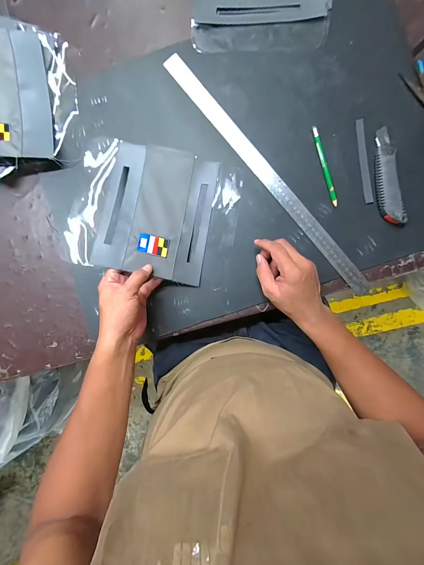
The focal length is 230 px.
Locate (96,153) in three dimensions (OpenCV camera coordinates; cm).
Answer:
(-20.6, -23.1, 41.6)

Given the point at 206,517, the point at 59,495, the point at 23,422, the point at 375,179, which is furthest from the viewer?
the point at 23,422

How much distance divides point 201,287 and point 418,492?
1.094 feet

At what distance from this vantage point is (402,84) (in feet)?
1.300

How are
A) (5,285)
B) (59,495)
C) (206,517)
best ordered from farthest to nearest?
1. (5,285)
2. (59,495)
3. (206,517)

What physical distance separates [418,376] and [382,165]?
1273 mm

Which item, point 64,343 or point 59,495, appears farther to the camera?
point 64,343

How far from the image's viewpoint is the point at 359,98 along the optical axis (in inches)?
15.51

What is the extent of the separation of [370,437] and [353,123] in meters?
0.467

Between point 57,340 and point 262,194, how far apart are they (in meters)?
0.456

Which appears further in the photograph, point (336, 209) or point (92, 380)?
point (336, 209)

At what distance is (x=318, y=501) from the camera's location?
0.190 meters

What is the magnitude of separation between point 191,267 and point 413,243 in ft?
1.248

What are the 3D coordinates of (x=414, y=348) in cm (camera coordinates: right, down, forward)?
(100.2, 32.8, 115.8)

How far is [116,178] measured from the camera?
394 millimetres

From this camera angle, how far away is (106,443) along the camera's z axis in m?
0.322

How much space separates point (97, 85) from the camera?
16.31 inches

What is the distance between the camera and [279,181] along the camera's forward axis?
40.3 centimetres

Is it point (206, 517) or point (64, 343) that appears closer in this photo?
point (206, 517)

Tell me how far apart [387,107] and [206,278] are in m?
0.421

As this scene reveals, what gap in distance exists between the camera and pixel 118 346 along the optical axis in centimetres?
33.0

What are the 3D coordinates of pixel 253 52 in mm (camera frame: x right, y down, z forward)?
(73, -400, 406)

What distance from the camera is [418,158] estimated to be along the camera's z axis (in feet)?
1.275
